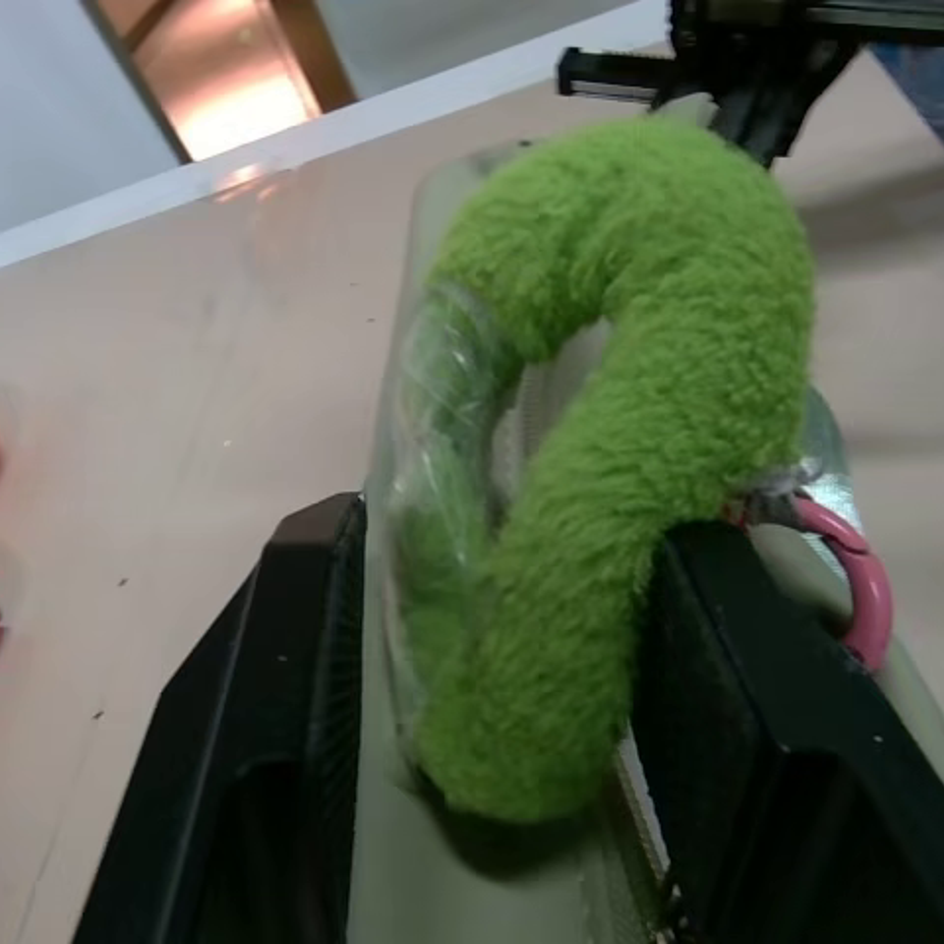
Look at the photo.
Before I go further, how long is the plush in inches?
3
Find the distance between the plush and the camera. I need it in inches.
3
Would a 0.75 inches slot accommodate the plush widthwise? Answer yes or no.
no
